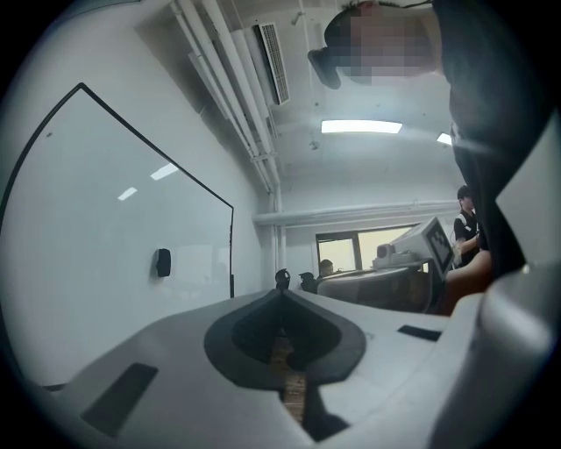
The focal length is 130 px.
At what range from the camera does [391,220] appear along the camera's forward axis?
8.659 feet

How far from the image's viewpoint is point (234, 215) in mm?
1776

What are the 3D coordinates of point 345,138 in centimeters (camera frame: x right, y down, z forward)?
(127.5, -168.2, 218.3)

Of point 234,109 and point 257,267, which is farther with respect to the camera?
point 257,267

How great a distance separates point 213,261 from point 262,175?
191.4cm

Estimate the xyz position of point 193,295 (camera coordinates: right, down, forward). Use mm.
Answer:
(-481, 389, 600)

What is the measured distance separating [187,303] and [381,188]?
3.756m

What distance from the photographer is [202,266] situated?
72.2 centimetres

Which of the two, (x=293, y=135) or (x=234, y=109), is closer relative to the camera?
(x=234, y=109)

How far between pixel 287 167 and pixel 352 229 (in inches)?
82.14

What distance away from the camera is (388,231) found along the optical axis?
2.694m

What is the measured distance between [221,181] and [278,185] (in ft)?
4.269

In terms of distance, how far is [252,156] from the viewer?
187.1 cm

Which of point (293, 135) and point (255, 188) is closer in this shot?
point (293, 135)

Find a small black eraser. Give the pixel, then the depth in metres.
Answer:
[163,263], 0.434 metres

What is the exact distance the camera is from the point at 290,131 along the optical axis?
2.132 meters

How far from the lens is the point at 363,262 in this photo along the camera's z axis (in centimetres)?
264.3

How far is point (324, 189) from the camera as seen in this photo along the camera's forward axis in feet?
9.192

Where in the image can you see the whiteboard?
(105, 227)
